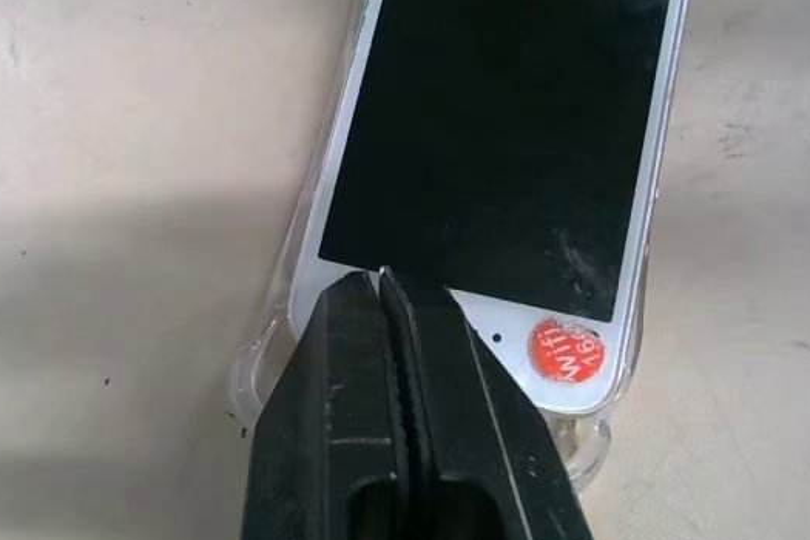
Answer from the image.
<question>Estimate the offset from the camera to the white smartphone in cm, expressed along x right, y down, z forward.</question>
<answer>(3.1, -2.4, 10.3)</answer>
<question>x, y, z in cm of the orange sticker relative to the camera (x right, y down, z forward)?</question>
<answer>(3.8, 1.3, 9.5)</answer>
